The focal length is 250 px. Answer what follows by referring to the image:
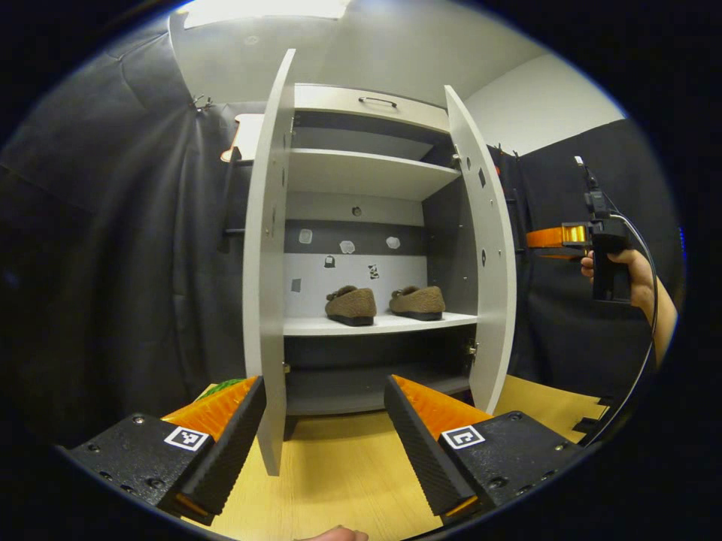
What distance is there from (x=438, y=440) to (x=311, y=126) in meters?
0.754

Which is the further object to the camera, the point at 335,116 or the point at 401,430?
the point at 335,116

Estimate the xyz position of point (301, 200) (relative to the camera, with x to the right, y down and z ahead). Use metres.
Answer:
(-0.179, -0.250, 0.709)

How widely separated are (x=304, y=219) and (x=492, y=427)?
2.389ft

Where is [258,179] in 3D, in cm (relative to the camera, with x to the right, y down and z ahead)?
(-9.2, -9.8, 19.4)

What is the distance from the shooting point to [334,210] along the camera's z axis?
0.734m

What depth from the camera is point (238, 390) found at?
0.376 feet

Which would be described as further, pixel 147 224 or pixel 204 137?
pixel 204 137

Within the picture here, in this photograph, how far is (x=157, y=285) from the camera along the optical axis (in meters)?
0.496

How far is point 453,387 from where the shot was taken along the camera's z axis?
49.4 cm

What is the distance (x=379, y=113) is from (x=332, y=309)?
24.06 inches

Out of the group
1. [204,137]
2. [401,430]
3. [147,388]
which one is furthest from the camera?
[204,137]

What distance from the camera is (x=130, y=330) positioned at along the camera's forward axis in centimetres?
38.0

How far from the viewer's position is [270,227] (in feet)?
0.800

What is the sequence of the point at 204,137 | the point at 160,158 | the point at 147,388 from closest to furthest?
the point at 147,388 < the point at 160,158 < the point at 204,137

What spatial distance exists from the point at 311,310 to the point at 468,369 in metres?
0.496

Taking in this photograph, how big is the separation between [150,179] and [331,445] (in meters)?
0.954

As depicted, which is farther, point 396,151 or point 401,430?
point 396,151

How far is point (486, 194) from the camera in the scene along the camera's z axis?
1.471 feet

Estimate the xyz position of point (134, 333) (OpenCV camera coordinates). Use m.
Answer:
(-0.576, 0.188, 0.390)

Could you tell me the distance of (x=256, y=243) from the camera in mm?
188

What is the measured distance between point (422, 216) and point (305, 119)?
20.54 inches

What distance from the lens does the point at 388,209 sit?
30.64 inches
